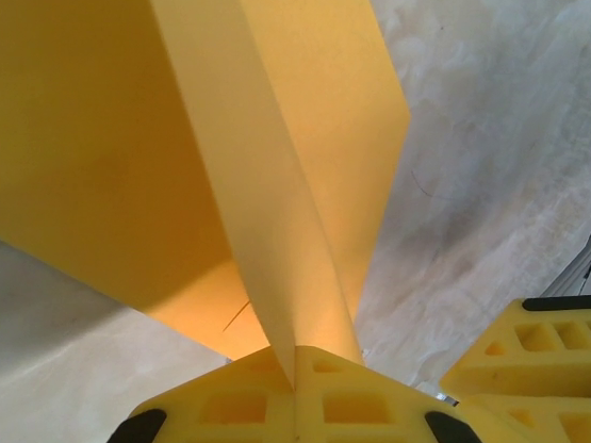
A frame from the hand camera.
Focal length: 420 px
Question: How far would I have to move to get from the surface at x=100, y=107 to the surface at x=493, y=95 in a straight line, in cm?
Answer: 16.3 centimetres.

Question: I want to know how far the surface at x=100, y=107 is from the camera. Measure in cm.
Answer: 7.0 centimetres.

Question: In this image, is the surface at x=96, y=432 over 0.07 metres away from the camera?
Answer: Yes.

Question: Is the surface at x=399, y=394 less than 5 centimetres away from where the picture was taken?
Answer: No.

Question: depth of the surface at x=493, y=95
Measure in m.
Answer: 0.177 metres.

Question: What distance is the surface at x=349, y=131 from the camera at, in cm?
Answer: 12.1 centimetres.

